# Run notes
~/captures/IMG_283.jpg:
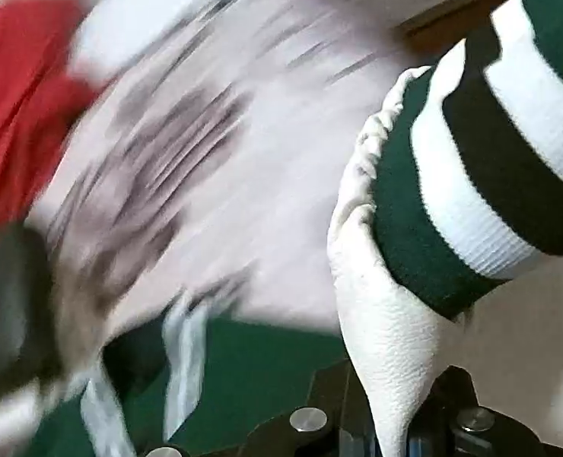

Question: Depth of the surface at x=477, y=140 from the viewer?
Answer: Approximately 5 cm.

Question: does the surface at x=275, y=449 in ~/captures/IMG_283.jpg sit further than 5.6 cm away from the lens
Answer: Yes.

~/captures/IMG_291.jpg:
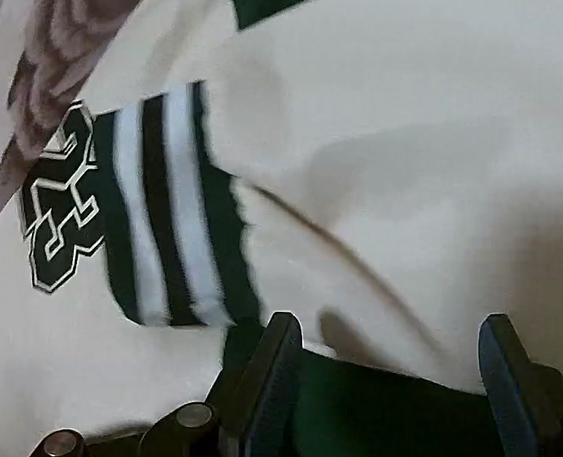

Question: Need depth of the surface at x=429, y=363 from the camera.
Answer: Approximately 13 cm.

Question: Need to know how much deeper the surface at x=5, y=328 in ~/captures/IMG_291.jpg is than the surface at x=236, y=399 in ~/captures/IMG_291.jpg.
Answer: Approximately 17 cm.

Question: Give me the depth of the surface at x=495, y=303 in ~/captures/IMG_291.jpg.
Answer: Approximately 12 cm.

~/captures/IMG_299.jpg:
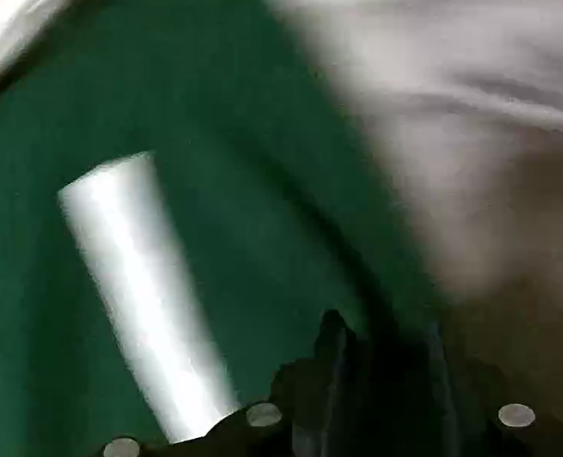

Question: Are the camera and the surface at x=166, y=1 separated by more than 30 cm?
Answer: No.

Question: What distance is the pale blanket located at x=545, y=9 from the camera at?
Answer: Approximately 12 cm.

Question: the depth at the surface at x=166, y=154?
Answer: Approximately 15 cm.

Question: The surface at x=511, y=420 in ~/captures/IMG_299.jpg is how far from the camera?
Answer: Approximately 7 cm.

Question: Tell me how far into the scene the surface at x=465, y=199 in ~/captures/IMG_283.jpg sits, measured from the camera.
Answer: Approximately 6 cm.

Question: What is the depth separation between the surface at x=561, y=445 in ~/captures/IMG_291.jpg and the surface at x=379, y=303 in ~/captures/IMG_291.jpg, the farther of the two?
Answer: Approximately 8 cm.

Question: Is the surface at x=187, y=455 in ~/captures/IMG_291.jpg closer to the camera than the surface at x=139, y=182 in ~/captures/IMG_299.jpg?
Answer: Yes.

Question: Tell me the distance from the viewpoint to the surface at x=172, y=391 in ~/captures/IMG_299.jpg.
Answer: Approximately 14 cm.

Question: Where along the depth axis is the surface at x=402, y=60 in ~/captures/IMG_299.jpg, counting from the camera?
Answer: Approximately 14 cm.

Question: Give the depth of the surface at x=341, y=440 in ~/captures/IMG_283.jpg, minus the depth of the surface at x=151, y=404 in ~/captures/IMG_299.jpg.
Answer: -7 cm.

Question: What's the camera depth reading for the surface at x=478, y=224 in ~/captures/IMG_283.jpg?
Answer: Approximately 6 cm.

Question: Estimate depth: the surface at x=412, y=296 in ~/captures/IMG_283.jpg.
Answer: Approximately 7 cm.

